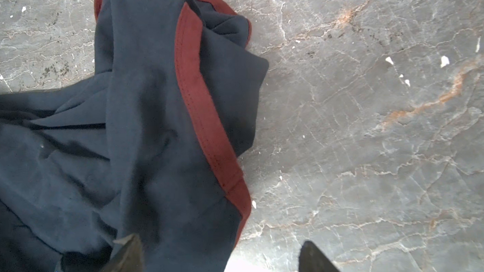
Operator: From fingertips to the navy cloth near <40, 174>, what's the distance?
Robot: about 19.1 cm
Operator: The dark-red trimmed strap near <206, 123>: nearer than 7.1 cm to the end effector's fingertips? Return a boolean.
Robot: false
